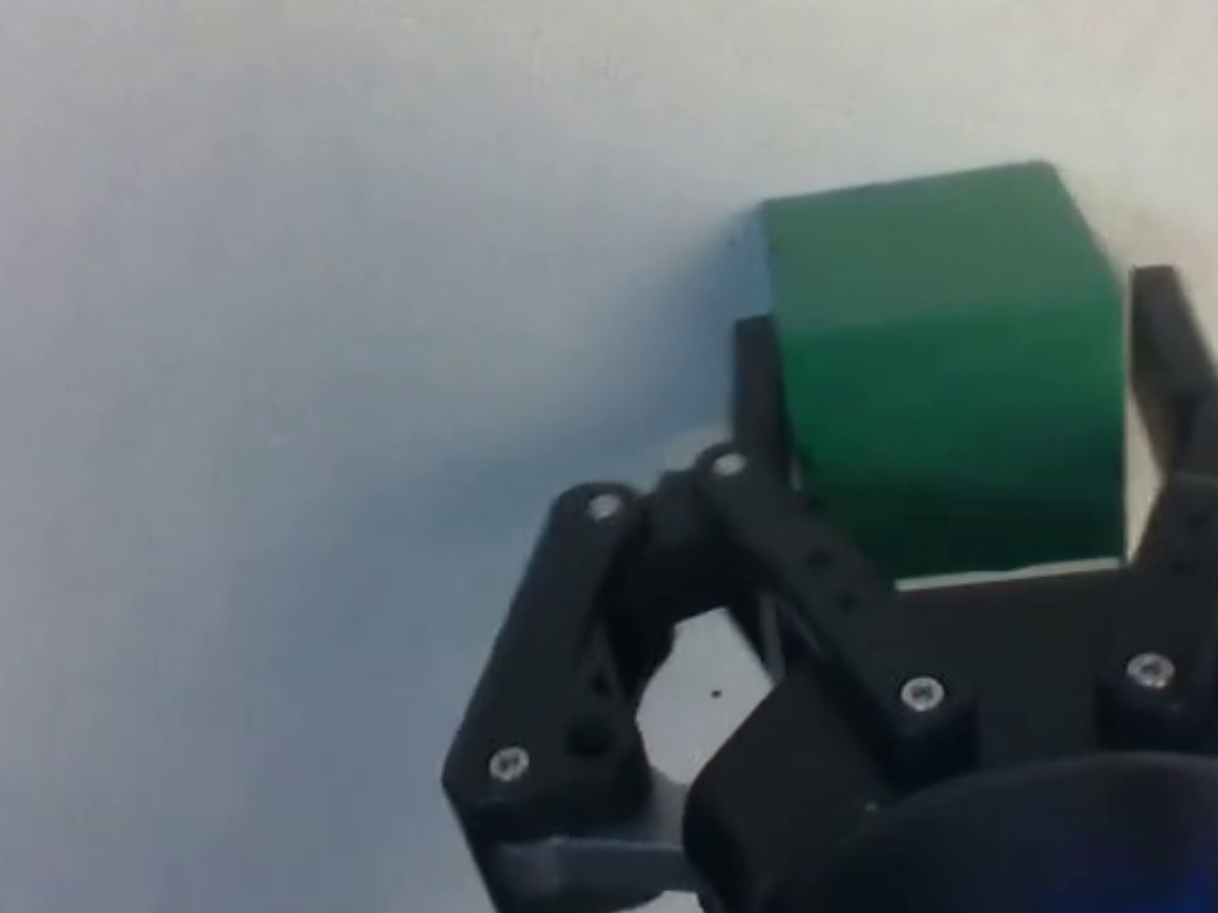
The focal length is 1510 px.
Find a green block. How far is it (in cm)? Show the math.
Location: (952, 308)
Opposite edges: (787, 395), (1123, 353)
Size in the image = sqrt((1123 - 787)**2 + (395 - 353)**2) = 339 px
True size ~ 4.8 cm
Depth = focal length * true size / size in the image = 1510 * 4.8 / 339 = 21.4 cm
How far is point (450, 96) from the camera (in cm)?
24.3
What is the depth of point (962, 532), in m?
0.229
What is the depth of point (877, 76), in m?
0.243
